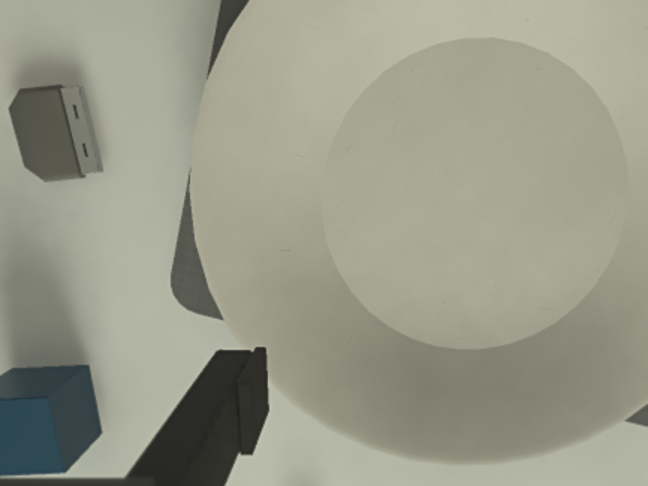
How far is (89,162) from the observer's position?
9.44 inches

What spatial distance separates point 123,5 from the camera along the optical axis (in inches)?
9.23

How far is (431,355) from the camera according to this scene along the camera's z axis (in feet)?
0.79

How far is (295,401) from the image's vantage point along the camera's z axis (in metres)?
0.23

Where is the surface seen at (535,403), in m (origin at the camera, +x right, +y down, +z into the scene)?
(0.091, 0.069, 0.232)

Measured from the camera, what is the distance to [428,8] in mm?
216

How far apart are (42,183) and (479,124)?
0.18 metres

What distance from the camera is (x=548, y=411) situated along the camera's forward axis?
230 mm

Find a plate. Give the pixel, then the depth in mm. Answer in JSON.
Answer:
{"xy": [481, 172], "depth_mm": 228}

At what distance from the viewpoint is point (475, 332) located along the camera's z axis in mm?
239

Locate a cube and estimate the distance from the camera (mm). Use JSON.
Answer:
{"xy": [32, 420], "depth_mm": 230}

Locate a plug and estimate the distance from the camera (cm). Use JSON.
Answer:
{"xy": [56, 132], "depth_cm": 23.8}

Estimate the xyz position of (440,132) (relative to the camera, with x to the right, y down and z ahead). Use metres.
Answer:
(0.047, -0.044, 0.227)

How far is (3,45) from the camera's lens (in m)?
0.24
